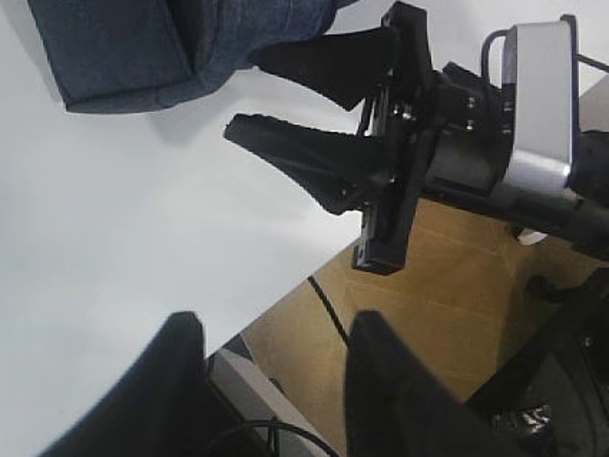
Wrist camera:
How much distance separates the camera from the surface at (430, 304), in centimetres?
Estimated at 155.8 cm.

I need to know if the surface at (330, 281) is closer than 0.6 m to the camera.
Nope.

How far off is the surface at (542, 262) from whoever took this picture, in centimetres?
176.3 cm from the camera.

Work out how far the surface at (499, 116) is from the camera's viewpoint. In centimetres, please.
The surface at (499, 116) sits about 30.0 cm away.

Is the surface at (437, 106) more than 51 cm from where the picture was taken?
Nope.

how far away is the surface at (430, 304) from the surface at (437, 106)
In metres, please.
Somewhere around 1.308 m.

